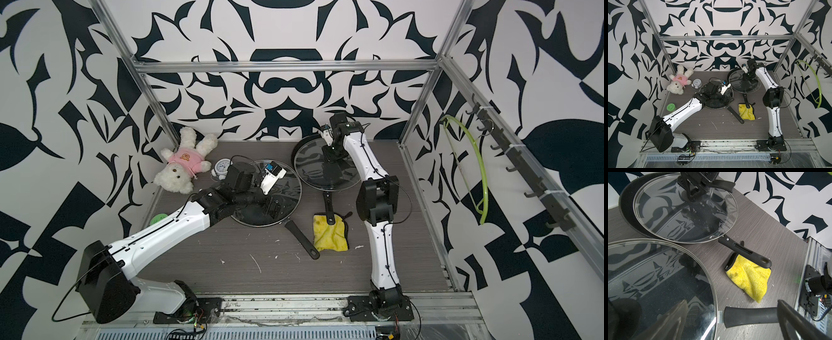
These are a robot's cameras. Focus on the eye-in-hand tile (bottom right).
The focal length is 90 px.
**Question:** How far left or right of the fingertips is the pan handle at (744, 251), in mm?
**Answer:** Just about 38 mm right.

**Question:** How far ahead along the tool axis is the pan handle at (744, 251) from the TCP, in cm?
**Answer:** Around 16.0 cm to go.

